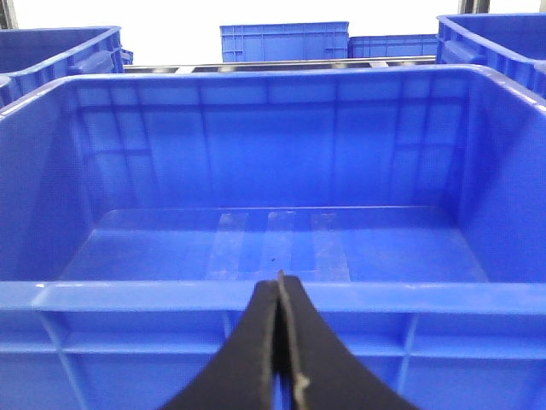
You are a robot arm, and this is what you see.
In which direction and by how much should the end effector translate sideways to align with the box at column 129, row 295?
Just about 5.3 centimetres left.

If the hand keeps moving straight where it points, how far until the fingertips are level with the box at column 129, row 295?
Looks like 3.1 centimetres.

